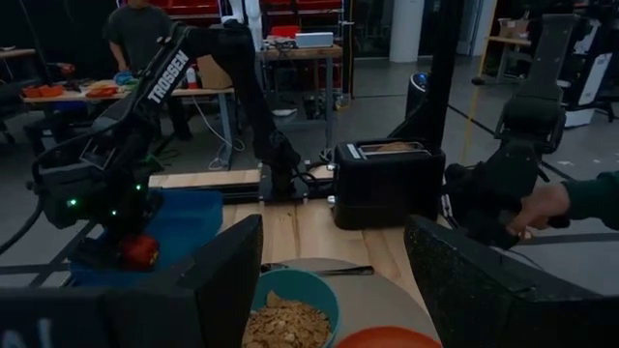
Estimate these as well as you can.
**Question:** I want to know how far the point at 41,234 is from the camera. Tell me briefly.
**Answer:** Depth: 7.0 ft.

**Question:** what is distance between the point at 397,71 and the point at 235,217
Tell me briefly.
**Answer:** It's about 18.7 ft.

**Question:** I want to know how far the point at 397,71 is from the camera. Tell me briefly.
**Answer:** I'd estimate 18.9 ft.

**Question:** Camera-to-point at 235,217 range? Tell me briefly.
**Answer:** Looks like 2.4 ft.

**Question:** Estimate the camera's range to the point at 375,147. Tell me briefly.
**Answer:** It's roughly 2.2 ft from the lens.

